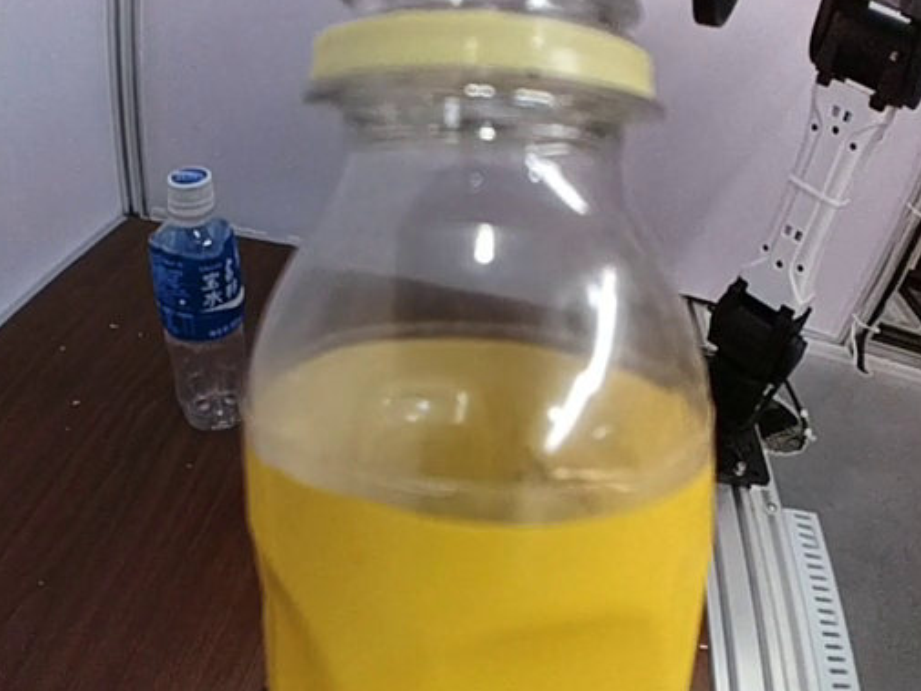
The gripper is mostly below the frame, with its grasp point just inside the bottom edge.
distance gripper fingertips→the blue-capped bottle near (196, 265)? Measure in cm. Something like 34.6 cm.
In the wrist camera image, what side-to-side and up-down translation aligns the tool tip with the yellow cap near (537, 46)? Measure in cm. The offset is 0.6 cm right and 9.0 cm up.
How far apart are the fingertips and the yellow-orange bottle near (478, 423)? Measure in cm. Roughly 6.4 cm.
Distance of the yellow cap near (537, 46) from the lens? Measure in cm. The yellow cap near (537, 46) sits about 5.1 cm away.
